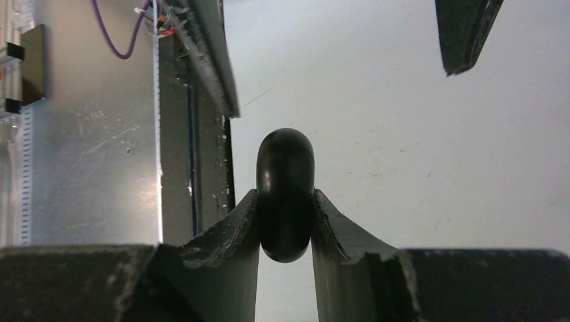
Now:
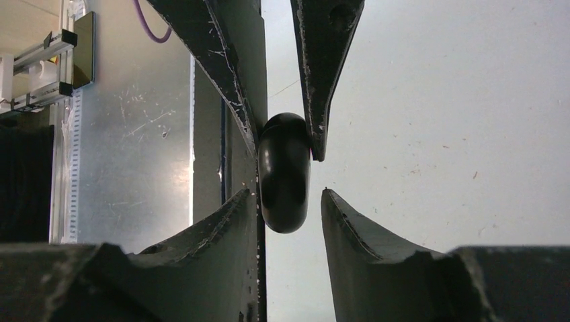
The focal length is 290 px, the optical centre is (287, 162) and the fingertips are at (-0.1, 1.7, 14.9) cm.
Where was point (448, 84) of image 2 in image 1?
[401, 94]
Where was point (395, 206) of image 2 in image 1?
[361, 208]
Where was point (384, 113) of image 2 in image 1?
[347, 122]
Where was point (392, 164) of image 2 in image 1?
[356, 168]
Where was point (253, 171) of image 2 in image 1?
[223, 183]
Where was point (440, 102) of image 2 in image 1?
[396, 111]
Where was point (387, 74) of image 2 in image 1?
[347, 85]
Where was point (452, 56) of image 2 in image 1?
[403, 68]
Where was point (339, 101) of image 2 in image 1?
[305, 111]
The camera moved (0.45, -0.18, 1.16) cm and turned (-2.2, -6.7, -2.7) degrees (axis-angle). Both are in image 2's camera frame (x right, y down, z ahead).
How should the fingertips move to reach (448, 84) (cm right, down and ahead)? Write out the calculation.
In image 1: (401, 94)
Lens distortion: small
With the camera's turn undone = (401, 94) rotated by (2.2, 6.7, 2.7) degrees = (447, 85)
Parallax in x = 447 - 448 = -1 px, too small to triangulate
Depth: about 29.2 cm
Right of the camera = (x - centre x) * depth / focal length = (448 - 287) * 29.2 / 290 = 16.2 cm
Down from the camera = (y - centre y) * depth / focal length = (84 - 162) * 29.2 / 290 = -7.9 cm
From the fingertips = (right, down, depth) - fingertips = (16.2, -7.9, 29.2) - (-0.1, 1.7, 14.9) = (16.3, -9.6, 14.3) cm
Between the fingers? no
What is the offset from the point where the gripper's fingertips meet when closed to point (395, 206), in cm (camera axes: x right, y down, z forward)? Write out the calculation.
In image 1: (361, 208)
Lens distortion: small
With the camera's turn undone = (361, 208) rotated by (2.2, 6.7, 2.7) degrees = (396, 202)
Parallax in y = 202 - 206 = -4 px, too small to triangulate
Depth: about 30.9 cm
Right of the camera = (x - centre x) * depth / focal length = (395 - 287) * 30.9 / 290 = 11.5 cm
Down from the camera = (y - centre y) * depth / focal length = (206 - 162) * 30.9 / 290 = 4.7 cm
From the fingertips = (right, down, depth) - fingertips = (11.5, 4.7, 30.9) - (-0.1, 1.7, 14.9) = (11.6, 3.0, 16.0) cm
Between the fingers? no
